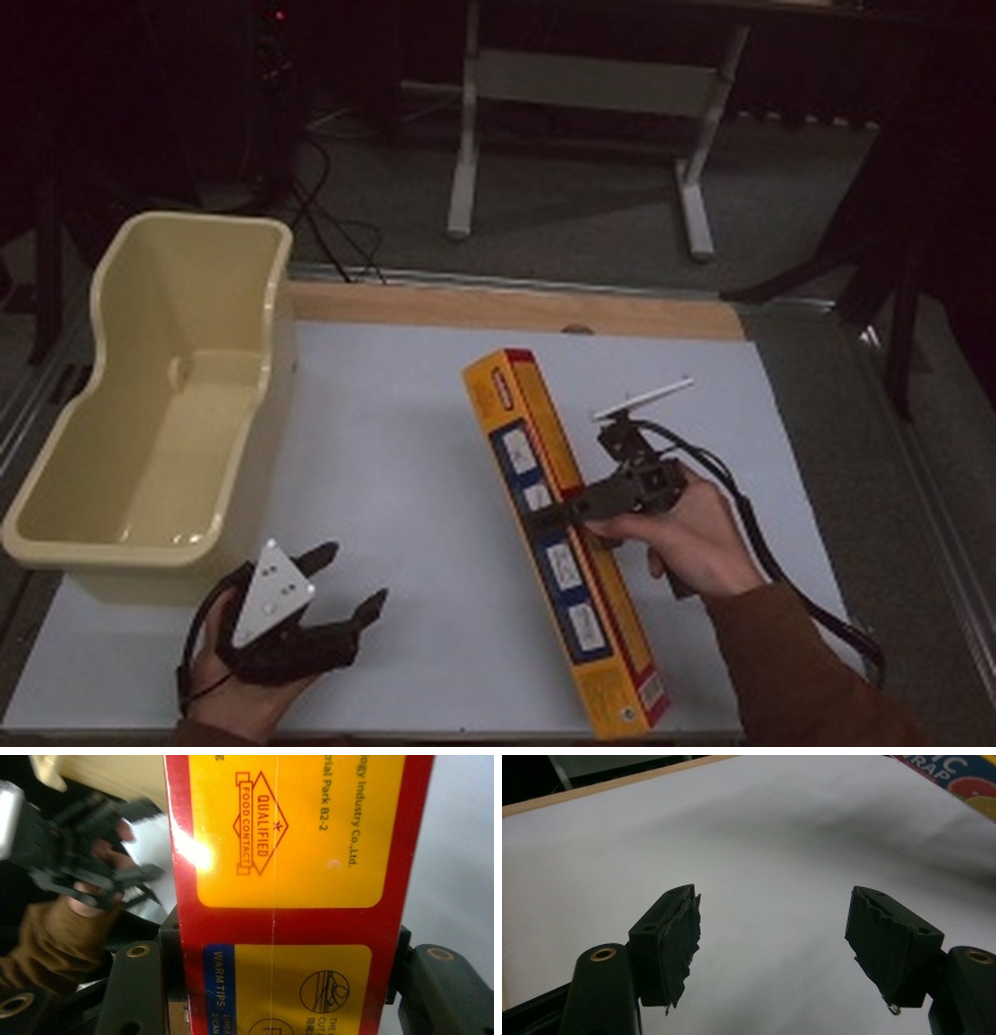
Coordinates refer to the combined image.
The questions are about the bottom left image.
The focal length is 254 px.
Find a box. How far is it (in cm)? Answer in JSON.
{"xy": [291, 872], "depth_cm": 6.1}
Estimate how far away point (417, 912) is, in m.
0.174
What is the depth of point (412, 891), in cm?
17.8
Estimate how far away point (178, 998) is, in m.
0.078
